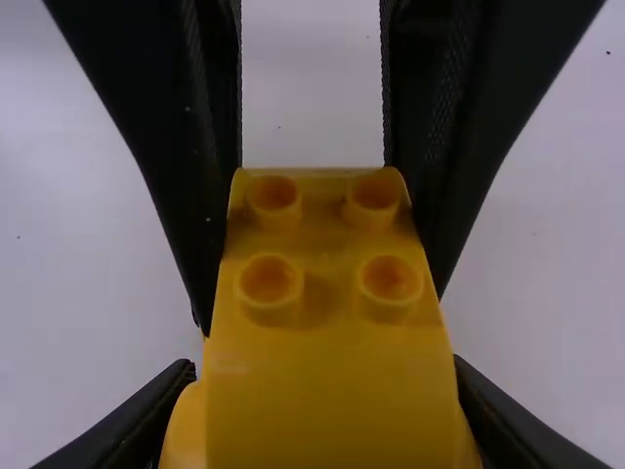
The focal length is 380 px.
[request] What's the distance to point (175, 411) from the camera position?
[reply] 7.0 centimetres
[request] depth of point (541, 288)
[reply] 12.7 centimetres
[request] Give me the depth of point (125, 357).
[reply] 10.7 centimetres
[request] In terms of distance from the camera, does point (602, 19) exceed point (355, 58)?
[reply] yes
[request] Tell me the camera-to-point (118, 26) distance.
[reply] 4.0 centimetres
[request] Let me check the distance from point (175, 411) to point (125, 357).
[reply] 4.5 centimetres
